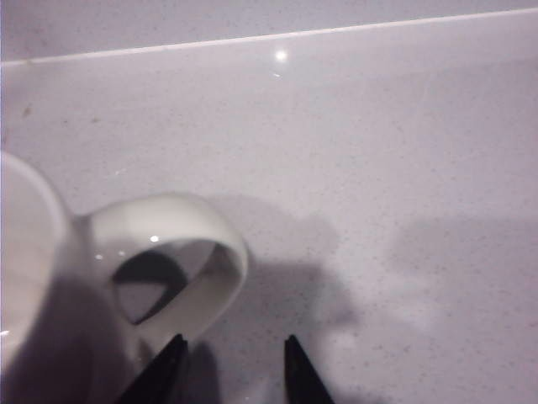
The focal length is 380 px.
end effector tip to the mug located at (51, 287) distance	4.5 centimetres
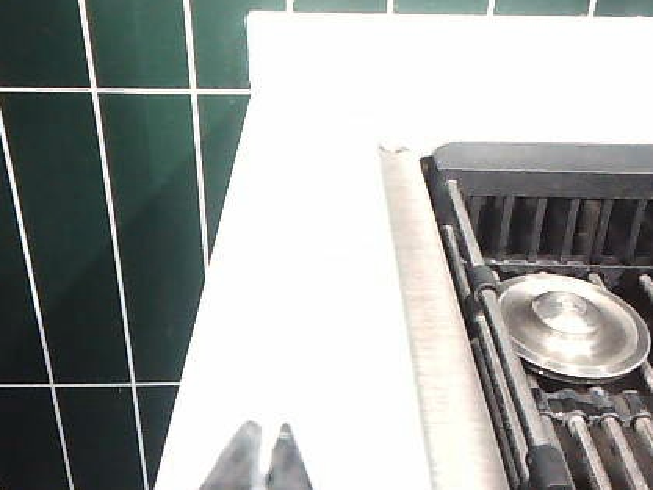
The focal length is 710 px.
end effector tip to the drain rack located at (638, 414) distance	30.4 centimetres
